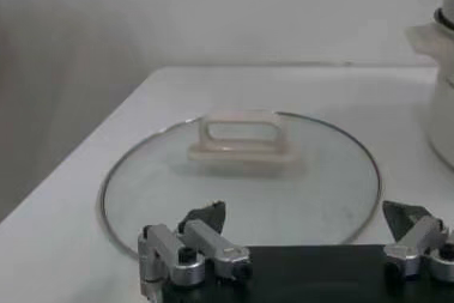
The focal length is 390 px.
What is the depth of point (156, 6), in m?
0.700
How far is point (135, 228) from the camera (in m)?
0.346
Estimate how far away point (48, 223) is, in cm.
35.5
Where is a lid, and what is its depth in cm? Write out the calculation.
Position in the image: (277, 163)
Edge pixels: (101, 189), (377, 172)
Apparent span = √((377 - 101)² + (189 - 172)²) = 277 px
True span ≈ 28.4 cm
Depth = focal length × true span / apparent span = 390 × 28.4 / 277 = 40.0 cm
